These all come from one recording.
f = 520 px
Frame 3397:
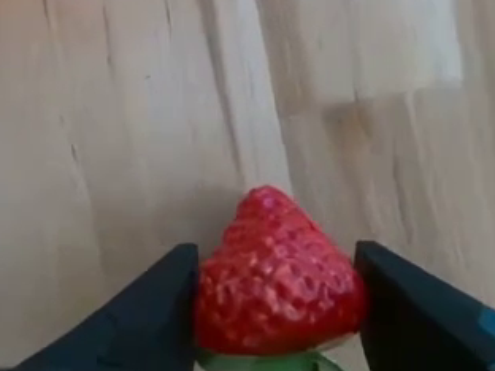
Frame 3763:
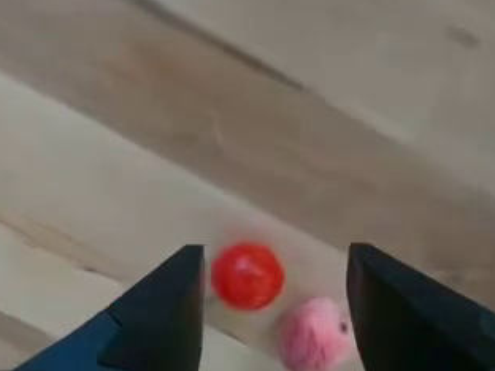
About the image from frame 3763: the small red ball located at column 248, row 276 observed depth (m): 0.182
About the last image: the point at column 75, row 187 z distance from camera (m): 0.179
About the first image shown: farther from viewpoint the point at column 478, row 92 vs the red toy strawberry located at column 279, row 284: point at column 478, row 92
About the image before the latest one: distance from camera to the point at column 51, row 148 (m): 0.111
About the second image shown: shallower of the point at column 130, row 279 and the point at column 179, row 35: point at column 179, row 35
